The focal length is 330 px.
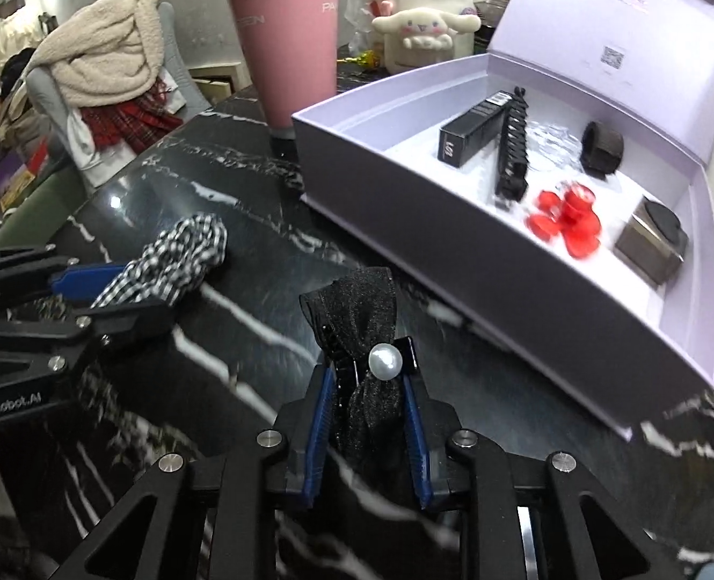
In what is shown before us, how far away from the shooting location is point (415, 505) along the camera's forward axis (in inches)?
4.03

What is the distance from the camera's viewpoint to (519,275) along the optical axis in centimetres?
10.9

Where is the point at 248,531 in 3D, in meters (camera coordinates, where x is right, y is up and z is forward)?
(-0.021, -0.045, 0.048)

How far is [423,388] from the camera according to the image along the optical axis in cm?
9.9

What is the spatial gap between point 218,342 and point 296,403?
0.235 feet

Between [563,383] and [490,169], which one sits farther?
[490,169]

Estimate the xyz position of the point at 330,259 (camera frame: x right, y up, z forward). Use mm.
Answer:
(-14, 16, 171)

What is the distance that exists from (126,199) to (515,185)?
29.3cm

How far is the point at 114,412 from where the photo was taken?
0.409 ft

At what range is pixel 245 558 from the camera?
0.04 metres

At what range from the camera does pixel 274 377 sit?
0.444 feet

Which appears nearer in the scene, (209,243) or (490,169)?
(209,243)

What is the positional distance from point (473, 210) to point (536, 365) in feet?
0.24

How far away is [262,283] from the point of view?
0.17 m

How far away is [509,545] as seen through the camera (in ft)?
0.14

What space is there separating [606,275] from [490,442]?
0.14 meters

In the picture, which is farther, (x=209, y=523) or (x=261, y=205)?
(x=261, y=205)

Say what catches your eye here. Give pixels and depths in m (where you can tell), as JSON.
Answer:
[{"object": "cream cartoon-dog kettle", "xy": [427, 23], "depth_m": 0.221}, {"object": "open white box", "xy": [481, 265], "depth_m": 0.121}, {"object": "black bow hair clip", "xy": [360, 350], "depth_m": 0.109}, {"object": "dark round band", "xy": [602, 150]}, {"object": "box lid", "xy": [626, 29]}, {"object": "red flower-shaped clip", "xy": [567, 217], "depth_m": 0.161}]
